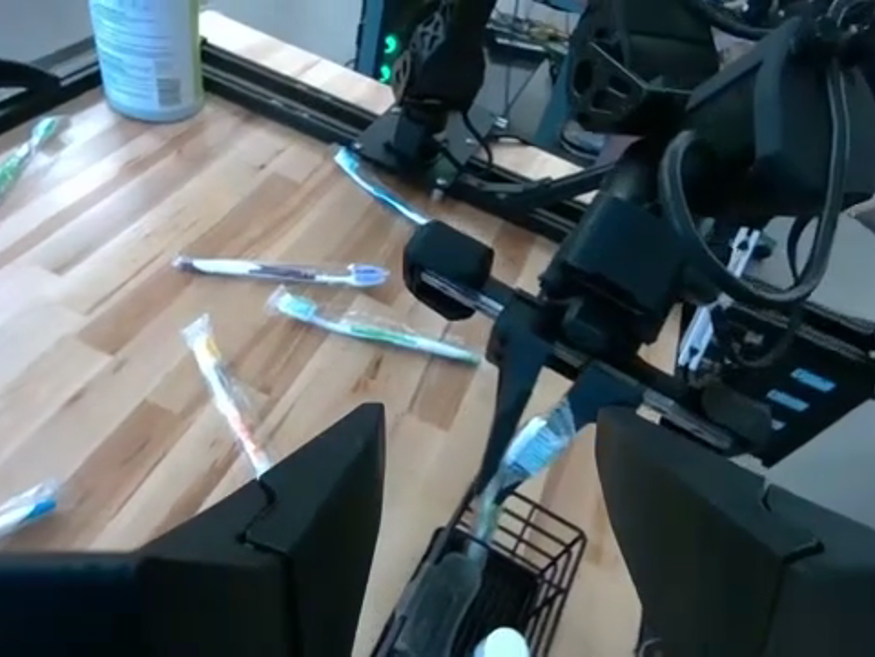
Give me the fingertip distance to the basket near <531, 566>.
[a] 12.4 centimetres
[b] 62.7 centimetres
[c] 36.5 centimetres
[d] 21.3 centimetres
[c] 36.5 centimetres
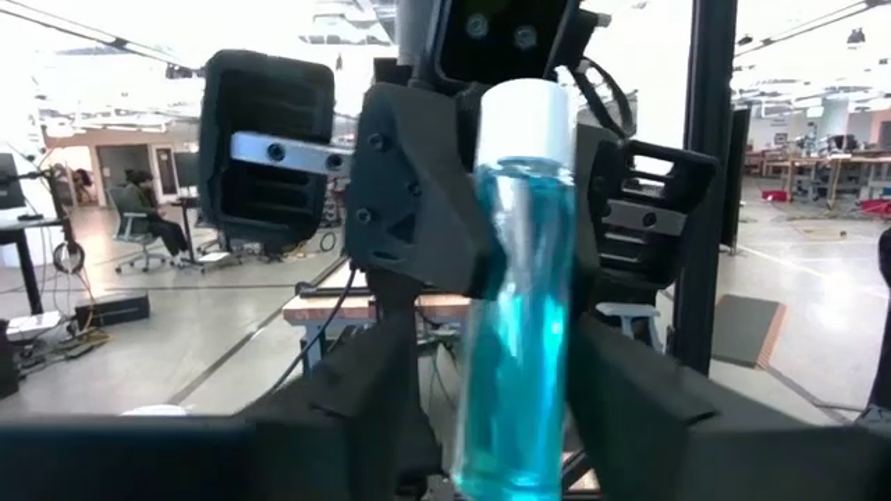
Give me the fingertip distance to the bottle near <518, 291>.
2.1 centimetres
